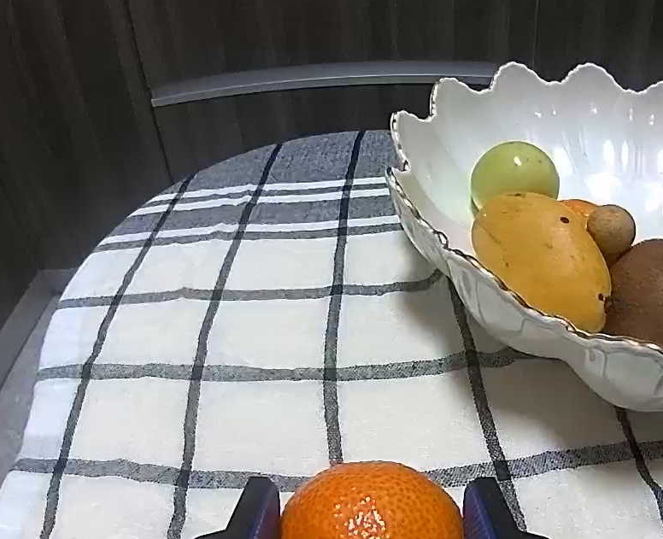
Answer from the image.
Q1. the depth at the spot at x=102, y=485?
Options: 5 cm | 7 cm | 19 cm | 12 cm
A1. 19 cm

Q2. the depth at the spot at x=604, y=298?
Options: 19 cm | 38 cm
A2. 19 cm

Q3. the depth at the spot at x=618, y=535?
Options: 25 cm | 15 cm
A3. 15 cm

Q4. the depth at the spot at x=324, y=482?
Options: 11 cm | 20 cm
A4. 11 cm

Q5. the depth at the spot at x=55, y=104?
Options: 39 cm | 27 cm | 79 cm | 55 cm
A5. 79 cm

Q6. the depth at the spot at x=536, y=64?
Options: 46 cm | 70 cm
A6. 70 cm

